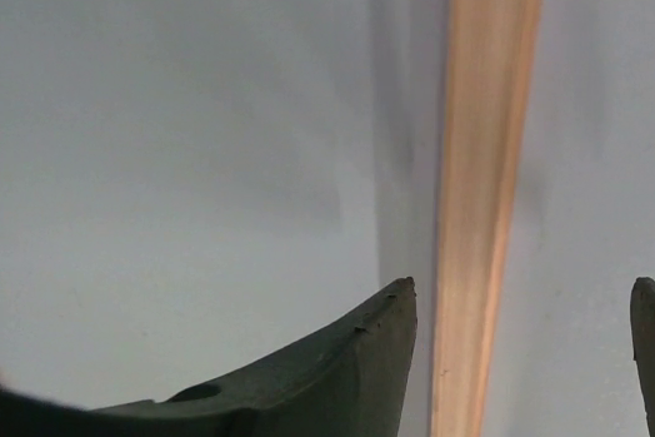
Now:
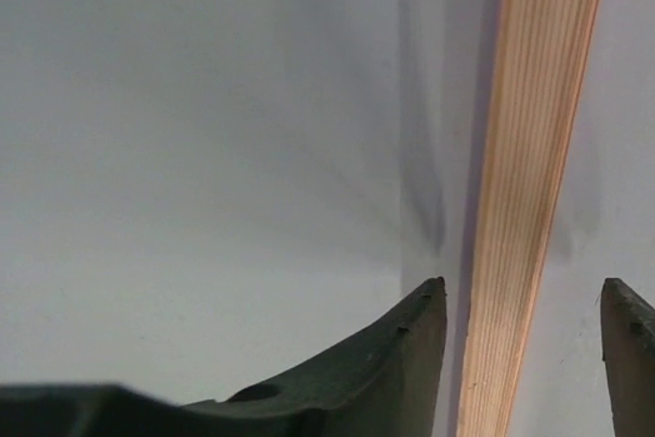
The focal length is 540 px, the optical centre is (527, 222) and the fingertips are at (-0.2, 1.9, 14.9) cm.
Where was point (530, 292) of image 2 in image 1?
[492, 281]
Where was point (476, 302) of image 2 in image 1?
[443, 293]
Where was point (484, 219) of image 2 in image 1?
[446, 214]
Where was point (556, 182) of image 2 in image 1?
[508, 180]
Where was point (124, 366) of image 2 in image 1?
[120, 350]
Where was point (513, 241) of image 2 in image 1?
[471, 235]
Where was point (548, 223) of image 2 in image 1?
[502, 220]
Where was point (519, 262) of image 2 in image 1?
[479, 252]
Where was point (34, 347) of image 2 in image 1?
[37, 334]
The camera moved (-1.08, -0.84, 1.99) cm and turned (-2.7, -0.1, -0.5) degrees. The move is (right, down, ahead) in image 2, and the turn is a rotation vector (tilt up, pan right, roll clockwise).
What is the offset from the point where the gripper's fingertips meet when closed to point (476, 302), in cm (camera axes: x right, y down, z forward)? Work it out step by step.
In image 1: (443, 293)
Lens distortion: small
Without the rotation = (443, 293) rotated by (2.7, 0.1, 0.5) degrees = (444, 267)
Disparity in y = 267 - 302 = -35 px
Pixels from centre = 267 - 222 = 45 px
Depth = (focal length * move down - pixels from centre * move ahead) / disparity = (540 * (-0.84) - 45 * 1.99) / (-35) = (-453.6 - 89.55) / (-35) = -543.15 / (-35) = 15.5 cm
Right of the camera = (x - centre x) * depth / focal length = (476 - 527) * 15.5 / 540 = -1.5 cm
Down from the camera = (y - centre y) * depth / focal length = (302 - 222) * 15.5 / 540 = 2.3 cm
Offset = (right, down, depth) - fingertips = (-1.5, 2.3, 15.5) - (-0.2, 1.9, 14.9) = (-1.3, 0.4, 0.6) cm
Between the fingers? yes
